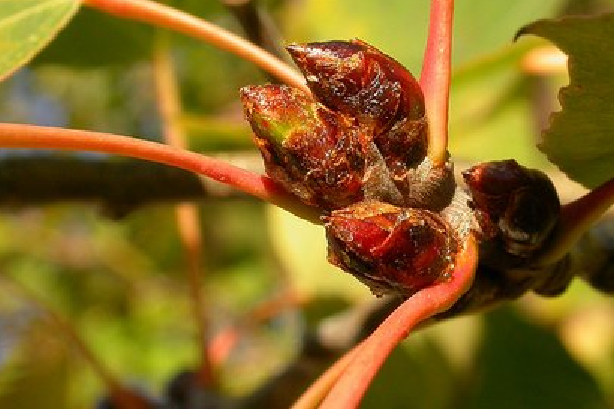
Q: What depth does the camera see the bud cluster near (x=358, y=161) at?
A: 0.08 m.
